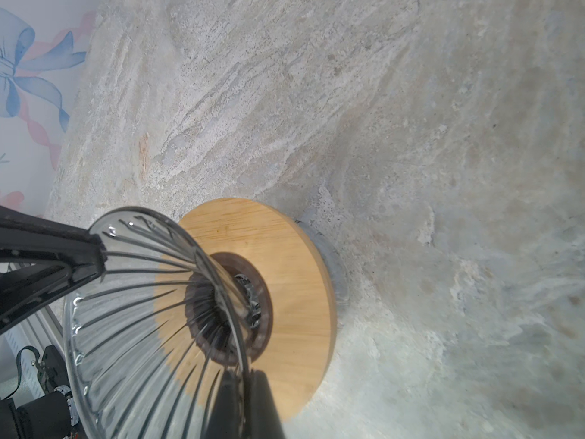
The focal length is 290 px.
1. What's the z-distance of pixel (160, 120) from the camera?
0.331m
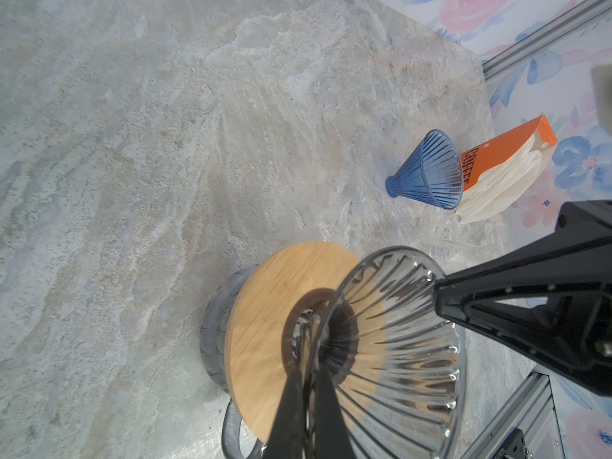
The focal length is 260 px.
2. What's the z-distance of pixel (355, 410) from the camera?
0.154m
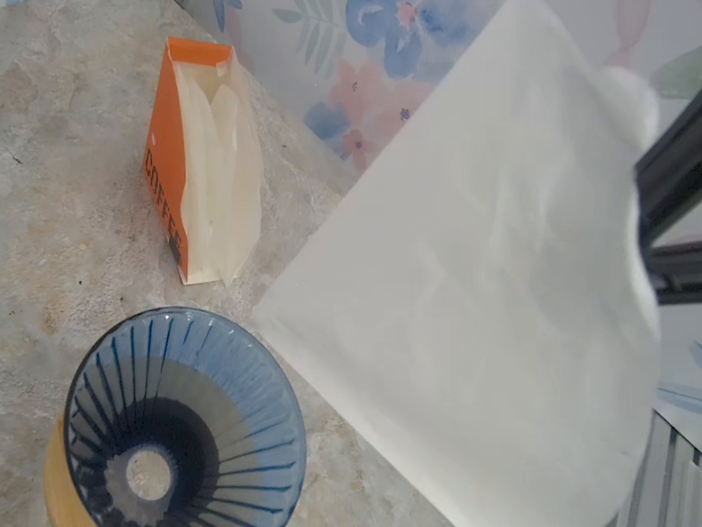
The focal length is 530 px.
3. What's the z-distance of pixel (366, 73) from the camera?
0.642m
